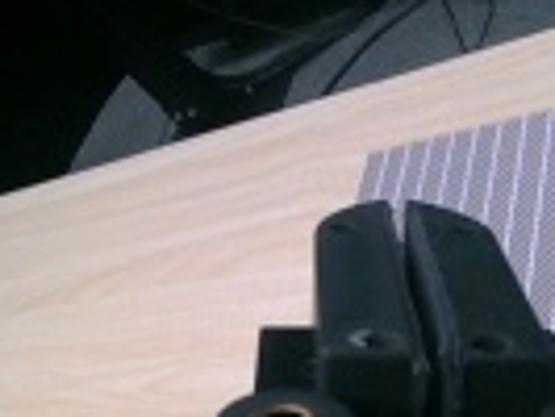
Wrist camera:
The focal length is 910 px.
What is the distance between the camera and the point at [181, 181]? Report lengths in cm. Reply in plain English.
The range from the camera to the point at [181, 181] is 58 centimetres.
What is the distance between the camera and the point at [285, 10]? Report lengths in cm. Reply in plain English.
The range from the camera to the point at [285, 10] is 182 centimetres.
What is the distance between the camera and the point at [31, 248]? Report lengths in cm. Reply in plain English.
The range from the camera to the point at [31, 248] is 65 centimetres.
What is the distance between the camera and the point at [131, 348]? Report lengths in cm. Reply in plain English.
The range from the camera to the point at [131, 348] is 50 centimetres.
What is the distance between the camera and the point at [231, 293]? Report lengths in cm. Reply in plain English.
The range from the camera to the point at [231, 293] is 48 centimetres.
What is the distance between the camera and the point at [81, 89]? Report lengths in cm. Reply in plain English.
The range from the camera to the point at [81, 89] is 182 centimetres.
